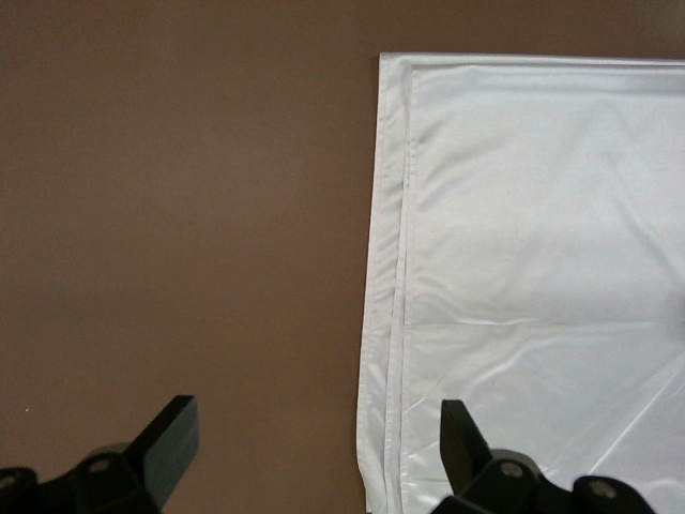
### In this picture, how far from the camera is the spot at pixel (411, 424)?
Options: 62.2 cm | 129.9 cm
62.2 cm

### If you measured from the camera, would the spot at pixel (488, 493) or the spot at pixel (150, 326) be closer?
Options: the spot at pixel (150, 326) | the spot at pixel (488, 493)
the spot at pixel (488, 493)

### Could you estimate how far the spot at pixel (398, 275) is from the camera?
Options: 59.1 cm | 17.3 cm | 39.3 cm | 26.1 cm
59.1 cm

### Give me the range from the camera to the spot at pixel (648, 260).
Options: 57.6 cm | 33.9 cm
57.6 cm

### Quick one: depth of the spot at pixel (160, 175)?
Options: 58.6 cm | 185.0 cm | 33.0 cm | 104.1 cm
58.6 cm

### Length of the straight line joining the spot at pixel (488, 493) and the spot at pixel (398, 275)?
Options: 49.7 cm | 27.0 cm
49.7 cm

